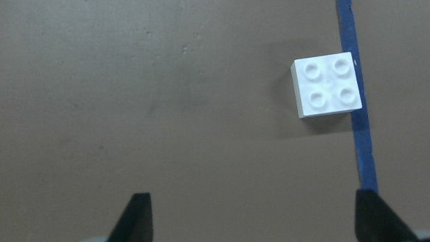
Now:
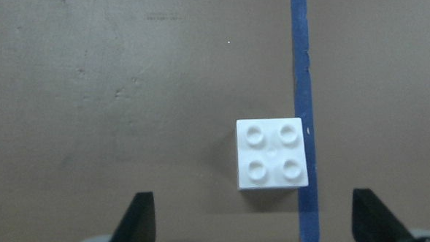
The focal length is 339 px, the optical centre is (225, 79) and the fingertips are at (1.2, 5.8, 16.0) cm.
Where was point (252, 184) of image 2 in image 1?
[315, 111]
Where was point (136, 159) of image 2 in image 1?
[210, 102]
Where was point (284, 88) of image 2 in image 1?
[330, 27]
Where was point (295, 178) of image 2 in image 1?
[350, 103]
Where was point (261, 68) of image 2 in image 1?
[308, 11]
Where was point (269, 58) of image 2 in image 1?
[313, 1]
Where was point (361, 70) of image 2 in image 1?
[399, 2]
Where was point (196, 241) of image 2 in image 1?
[270, 162]
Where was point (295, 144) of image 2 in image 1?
[348, 75]
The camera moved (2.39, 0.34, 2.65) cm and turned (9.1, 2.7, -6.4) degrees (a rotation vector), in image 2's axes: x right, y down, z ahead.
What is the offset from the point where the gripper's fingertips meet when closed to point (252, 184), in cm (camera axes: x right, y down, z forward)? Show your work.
Same point in image 1: (315, 111)
Lens distortion: small
Corrected for the turn = (315, 111) rotated by (-9.1, -2.7, 6.4) degrees = (293, 175)
Disparity in x = 293 - 252 = 41 px
Pixels from centre = 293 - 225 = 68 px
Depth = (focal length · move right - pixels from centre · move ahead) / disparity = (339 · 2.39 - 68 · 2.65) / 41 = (810.21 - 180.2) / 41 = 630.01 / 41 = 15.4 cm
Right of the camera = (x - centre x) · depth / focal length = (252 - 225) · 15.4 / 339 = 1.2 cm
Down from the camera = (y - centre y) · depth / focal length = (184 - 79) · 15.4 / 339 = 4.8 cm
From the fingertips = (right, down, depth) - fingertips = (1.2, 4.8, 15.4) - (1.2, 5.8, 16.0) = (0.0, -1.0, -0.6) cm
Would closing now pinch that exact spot? maybe
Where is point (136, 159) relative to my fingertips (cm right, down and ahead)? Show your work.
Same point in image 1: (210, 102)
Lens distortion: small
Corrected for the turn = (210, 102) rotated by (-9.1, -2.7, 6.4) degrees = (188, 154)
Disparity in x = 188 - 136 = 52 px
Pixels from centre = 188 - 225 = -37 px
Depth = (focal length · move right - pixels from centre · move ahead) / disparity = (339 · 2.39 - (-37) · 2.65) / 52 = (810.21 - (-98.05)) / 52 = 908.26 / 52 = 17.5 cm
Right of the camera = (x - centre x) · depth / focal length = (136 - 225) · 17.5 / 339 = -4.6 cm
Down from the camera = (y - centre y) · depth / focal length = (159 - 79) · 17.5 / 339 = 4.1 cm
From the fingertips = (right, down, depth) - fingertips = (-4.6, 4.1, 17.5) - (1.2, 5.8, 16.0) = (-5.8, -1.7, 1.5) cm
Would closing now pinch that exact spot? no
